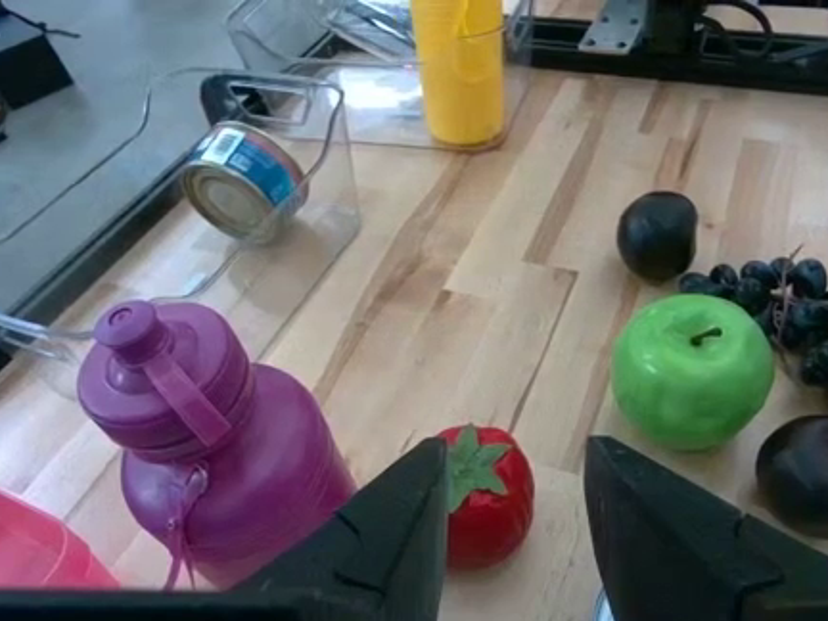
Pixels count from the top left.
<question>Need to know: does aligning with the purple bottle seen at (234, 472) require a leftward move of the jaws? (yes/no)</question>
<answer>yes</answer>
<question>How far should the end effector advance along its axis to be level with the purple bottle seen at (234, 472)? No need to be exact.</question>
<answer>~7 cm</answer>
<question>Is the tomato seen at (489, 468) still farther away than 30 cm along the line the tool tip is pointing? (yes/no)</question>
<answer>no</answer>
